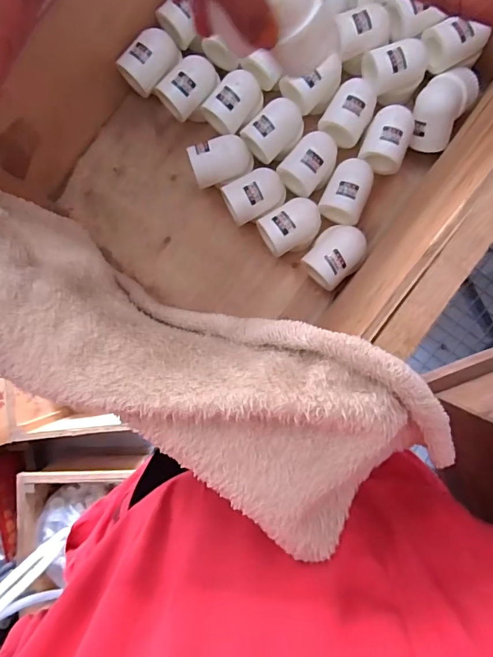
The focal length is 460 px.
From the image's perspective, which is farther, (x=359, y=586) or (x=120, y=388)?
(x=359, y=586)

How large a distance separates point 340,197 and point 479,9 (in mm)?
206

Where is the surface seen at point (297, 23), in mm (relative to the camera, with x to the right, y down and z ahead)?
(27, -163, 243)

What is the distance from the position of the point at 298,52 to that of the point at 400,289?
0.538 feet

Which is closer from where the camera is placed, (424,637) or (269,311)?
(424,637)

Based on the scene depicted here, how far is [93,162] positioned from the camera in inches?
17.04

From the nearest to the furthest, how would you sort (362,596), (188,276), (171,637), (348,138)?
(171,637) → (362,596) → (348,138) → (188,276)

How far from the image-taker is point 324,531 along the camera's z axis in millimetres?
181

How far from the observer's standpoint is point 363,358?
16.0 cm

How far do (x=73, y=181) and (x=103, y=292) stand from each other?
264mm

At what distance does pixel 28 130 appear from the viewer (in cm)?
35.2

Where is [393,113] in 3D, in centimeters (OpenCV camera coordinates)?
(12.0, -17.6, 37.3)

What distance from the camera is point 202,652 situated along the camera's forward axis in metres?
0.151

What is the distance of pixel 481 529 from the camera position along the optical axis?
0.241 m

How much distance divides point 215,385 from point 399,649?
0.112 meters

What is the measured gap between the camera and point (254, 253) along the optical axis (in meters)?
0.428

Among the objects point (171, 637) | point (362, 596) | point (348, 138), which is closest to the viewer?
point (171, 637)

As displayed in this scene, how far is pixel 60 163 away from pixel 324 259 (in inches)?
10.01

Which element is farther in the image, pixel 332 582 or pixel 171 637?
pixel 332 582

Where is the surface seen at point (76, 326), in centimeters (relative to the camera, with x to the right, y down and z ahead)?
(-6.3, -0.1, 17.0)

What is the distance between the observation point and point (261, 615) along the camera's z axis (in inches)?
6.37

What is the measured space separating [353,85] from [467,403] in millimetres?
301

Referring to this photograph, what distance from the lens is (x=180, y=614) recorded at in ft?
0.543
